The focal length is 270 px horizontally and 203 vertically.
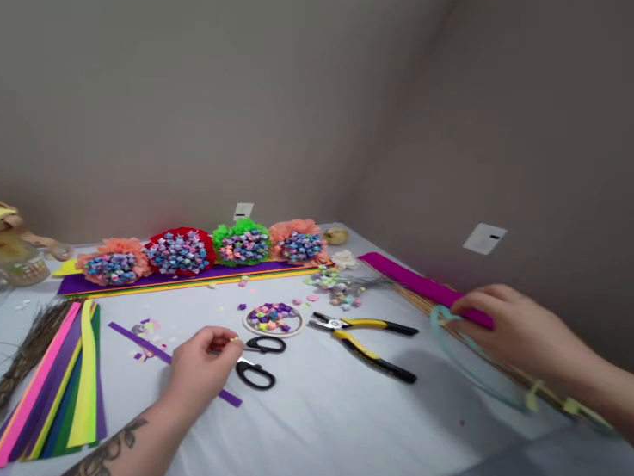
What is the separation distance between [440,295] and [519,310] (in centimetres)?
24.2

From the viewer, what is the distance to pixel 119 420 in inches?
8.85

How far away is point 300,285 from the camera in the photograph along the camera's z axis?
512 millimetres

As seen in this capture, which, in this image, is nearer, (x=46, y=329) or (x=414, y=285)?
(x=46, y=329)

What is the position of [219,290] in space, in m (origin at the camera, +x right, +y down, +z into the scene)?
(-0.169, 0.123, 0.446)

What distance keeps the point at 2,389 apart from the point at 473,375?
0.58 m

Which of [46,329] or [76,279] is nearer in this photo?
[46,329]

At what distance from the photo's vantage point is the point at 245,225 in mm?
503

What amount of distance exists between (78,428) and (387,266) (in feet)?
1.97

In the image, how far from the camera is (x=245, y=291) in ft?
1.50

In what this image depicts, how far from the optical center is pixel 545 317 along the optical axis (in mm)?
337

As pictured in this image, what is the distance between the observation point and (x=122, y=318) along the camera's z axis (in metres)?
0.33

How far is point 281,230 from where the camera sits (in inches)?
21.34

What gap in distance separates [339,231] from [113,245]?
0.48 metres

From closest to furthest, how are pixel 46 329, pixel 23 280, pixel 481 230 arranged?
pixel 46 329
pixel 23 280
pixel 481 230

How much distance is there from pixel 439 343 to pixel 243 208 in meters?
0.47

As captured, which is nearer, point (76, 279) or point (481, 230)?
point (76, 279)

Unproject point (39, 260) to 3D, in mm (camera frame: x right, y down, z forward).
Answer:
(-468, 46, 346)

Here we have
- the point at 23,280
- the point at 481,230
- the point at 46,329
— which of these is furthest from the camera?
the point at 481,230

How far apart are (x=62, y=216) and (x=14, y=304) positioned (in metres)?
0.83

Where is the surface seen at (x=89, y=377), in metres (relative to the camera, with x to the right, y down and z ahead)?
(-0.270, 0.229, 0.249)

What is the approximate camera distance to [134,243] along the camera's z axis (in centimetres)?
39.7

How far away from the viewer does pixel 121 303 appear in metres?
0.36
